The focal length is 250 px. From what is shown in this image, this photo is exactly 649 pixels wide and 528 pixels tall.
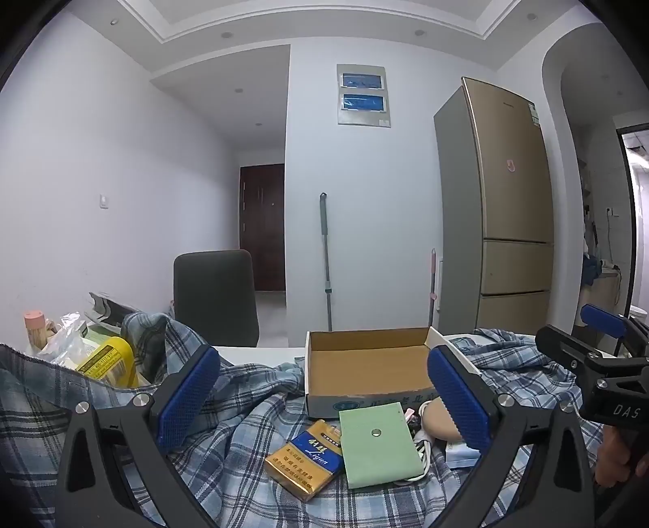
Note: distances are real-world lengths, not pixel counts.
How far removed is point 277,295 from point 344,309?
2.68m

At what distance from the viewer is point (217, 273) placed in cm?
95.2

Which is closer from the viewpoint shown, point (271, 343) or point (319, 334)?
point (319, 334)

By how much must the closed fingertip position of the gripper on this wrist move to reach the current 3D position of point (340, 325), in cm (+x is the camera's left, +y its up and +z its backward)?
(-9.8, -27.3, -134.7)

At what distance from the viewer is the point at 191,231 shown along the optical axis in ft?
8.18

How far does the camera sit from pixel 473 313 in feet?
3.37

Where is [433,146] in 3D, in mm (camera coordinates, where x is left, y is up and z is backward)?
(-679, 795, -1306)

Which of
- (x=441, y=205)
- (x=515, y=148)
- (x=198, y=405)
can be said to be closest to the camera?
(x=198, y=405)

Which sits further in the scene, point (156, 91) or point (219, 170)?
point (219, 170)

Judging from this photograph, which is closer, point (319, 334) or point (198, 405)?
point (198, 405)

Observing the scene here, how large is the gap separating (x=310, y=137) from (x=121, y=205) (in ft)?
4.73

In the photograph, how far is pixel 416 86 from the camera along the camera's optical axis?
1.24 meters

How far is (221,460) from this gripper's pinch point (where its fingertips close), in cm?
17.1

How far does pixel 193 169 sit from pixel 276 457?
9.716ft

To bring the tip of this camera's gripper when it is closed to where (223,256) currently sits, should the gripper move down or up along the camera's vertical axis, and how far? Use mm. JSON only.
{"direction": "up", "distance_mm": 105}

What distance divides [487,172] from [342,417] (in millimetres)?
1109

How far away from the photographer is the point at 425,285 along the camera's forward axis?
1.44 metres

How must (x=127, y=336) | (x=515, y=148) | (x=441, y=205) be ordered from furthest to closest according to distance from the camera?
(x=441, y=205)
(x=515, y=148)
(x=127, y=336)

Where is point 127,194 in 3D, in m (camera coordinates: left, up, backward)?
(1.497, 0.606, -1.392)

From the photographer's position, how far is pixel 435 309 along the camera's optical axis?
1459mm

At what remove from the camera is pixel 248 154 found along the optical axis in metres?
3.81

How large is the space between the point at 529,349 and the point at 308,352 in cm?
39.0

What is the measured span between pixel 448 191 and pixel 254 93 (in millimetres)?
2109

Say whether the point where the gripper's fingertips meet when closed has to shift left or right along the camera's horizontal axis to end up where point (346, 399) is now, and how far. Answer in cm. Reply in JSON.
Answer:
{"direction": "right", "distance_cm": 2.6}

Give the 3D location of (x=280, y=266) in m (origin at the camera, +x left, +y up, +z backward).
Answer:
(0.709, 0.118, -4.046)

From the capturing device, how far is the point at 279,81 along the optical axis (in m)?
1.79

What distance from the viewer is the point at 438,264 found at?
4.643 feet
